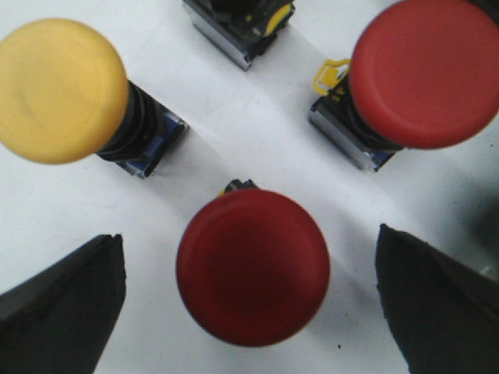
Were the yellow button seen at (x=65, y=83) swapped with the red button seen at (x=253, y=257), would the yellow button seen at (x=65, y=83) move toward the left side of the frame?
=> no
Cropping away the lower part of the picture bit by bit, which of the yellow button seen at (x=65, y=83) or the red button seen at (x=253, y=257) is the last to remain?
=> the yellow button
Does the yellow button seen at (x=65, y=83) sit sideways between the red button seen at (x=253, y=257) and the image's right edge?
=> no
